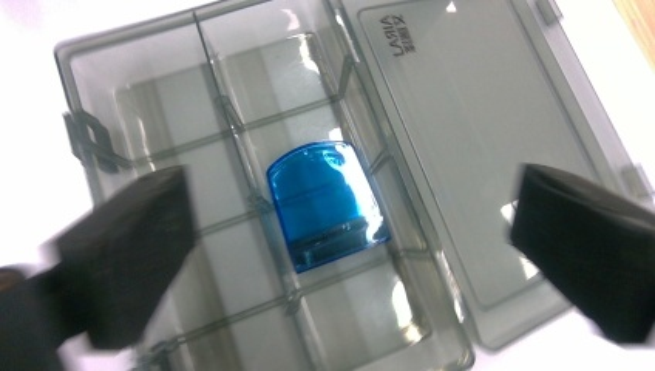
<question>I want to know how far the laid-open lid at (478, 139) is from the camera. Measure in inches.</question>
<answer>Maybe 7.8 inches.</answer>
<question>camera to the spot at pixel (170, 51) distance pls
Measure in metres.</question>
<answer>Close to 0.199 metres.</answer>
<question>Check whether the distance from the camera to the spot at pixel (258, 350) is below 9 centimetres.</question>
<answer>nope</answer>
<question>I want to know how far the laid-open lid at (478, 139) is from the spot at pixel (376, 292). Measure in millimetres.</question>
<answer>My estimate is 107 millimetres.</answer>
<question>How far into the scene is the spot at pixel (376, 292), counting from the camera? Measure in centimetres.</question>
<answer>Its depth is about 17.9 centimetres.</answer>
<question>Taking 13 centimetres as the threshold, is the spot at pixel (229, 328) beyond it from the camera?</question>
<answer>yep</answer>
